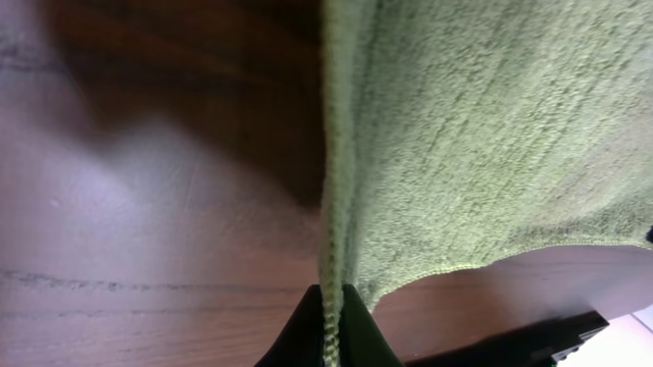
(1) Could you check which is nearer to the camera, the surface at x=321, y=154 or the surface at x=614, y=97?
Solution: The surface at x=321, y=154
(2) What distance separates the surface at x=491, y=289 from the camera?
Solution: 23.0 cm
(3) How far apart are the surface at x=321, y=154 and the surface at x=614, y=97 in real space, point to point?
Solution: 12.3 cm
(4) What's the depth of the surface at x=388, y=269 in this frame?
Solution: 14.6 cm
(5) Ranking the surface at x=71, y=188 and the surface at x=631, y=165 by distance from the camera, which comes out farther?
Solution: The surface at x=631, y=165
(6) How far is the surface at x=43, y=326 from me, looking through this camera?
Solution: 9.5 cm
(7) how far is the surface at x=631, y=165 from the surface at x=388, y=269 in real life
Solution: 15.1 cm
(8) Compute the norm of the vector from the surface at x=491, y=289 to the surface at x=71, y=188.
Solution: 24.3 cm
